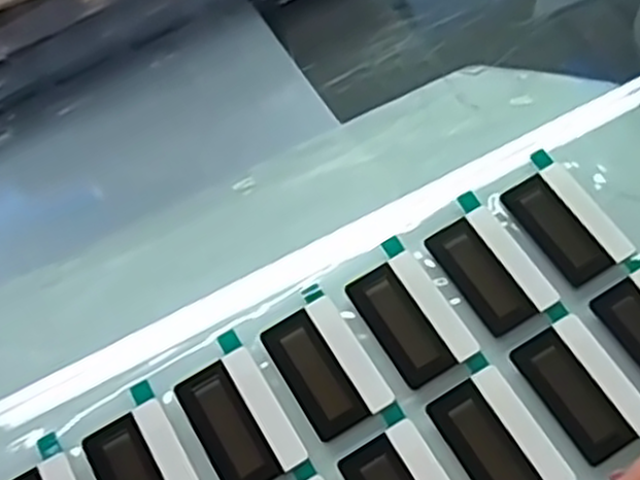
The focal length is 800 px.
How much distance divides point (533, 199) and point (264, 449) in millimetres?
159

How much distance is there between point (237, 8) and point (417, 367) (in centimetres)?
21.3

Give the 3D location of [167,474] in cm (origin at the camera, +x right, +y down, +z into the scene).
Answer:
(-5.9, 9.1, 31.2)

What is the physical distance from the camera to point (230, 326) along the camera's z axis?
341 mm

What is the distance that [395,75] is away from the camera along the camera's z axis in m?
0.392

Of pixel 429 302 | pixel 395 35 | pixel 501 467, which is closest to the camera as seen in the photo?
pixel 501 467

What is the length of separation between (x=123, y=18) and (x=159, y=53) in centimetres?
2.4

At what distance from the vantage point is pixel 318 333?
0.333 meters

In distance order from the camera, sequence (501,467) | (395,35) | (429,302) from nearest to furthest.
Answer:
1. (501,467)
2. (429,302)
3. (395,35)

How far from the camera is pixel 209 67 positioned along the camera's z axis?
416mm

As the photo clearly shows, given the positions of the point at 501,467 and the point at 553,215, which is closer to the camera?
the point at 501,467

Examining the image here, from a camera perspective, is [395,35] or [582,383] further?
[395,35]

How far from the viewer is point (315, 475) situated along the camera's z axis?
309 millimetres

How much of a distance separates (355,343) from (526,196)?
0.337 ft

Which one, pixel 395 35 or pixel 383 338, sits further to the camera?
pixel 395 35

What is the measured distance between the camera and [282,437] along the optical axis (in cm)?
31.6

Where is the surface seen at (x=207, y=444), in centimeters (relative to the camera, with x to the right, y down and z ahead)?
(-4.4, 8.1, 31.7)

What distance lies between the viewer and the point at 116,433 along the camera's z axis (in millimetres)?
322

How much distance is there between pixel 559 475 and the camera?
300 mm

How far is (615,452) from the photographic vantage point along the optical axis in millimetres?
302

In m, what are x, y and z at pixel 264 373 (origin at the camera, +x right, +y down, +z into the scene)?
(-0.023, 0.055, 0.328)

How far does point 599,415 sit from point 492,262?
0.250 feet

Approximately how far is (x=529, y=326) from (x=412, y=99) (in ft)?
0.421
